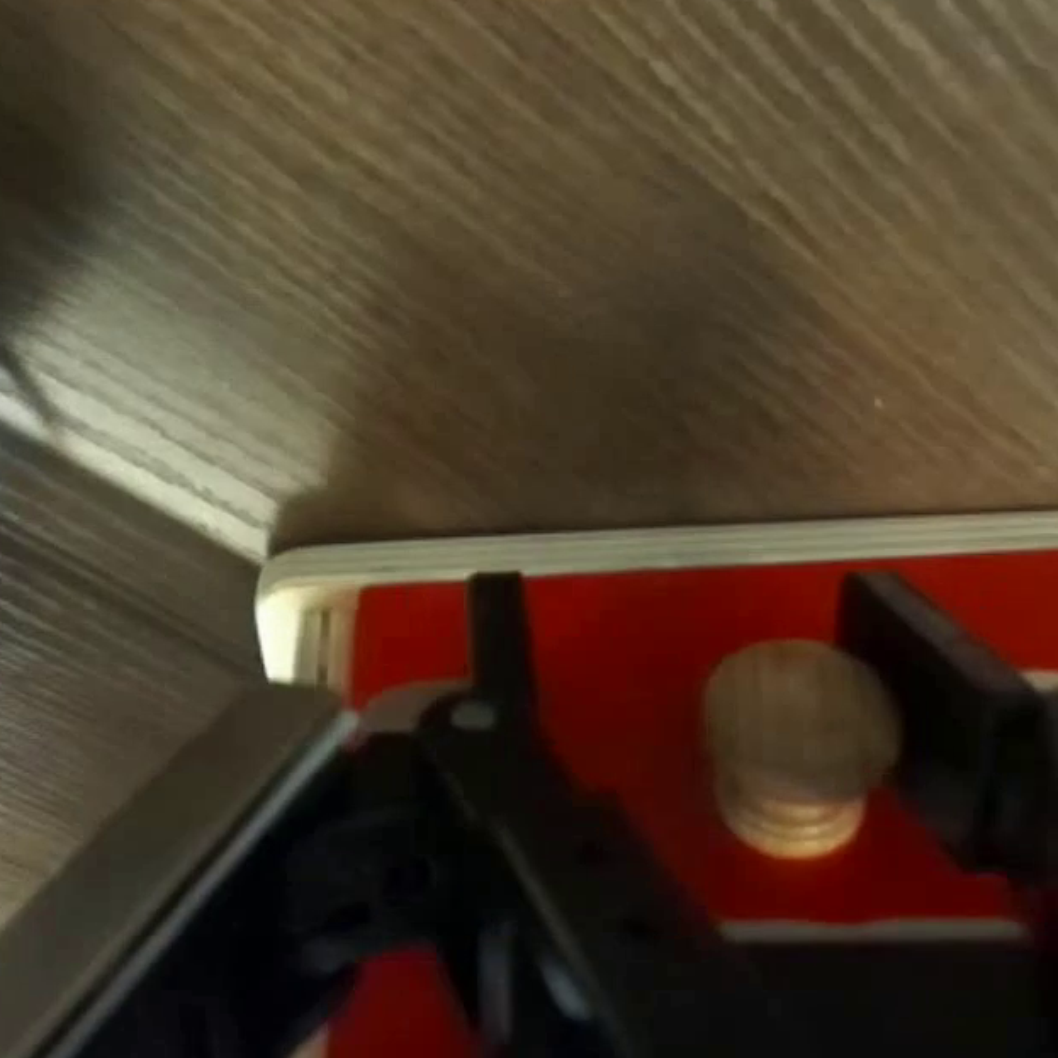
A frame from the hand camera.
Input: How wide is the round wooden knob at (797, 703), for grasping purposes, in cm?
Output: 2.2 cm
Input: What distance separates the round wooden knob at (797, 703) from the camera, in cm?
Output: 14.7 cm
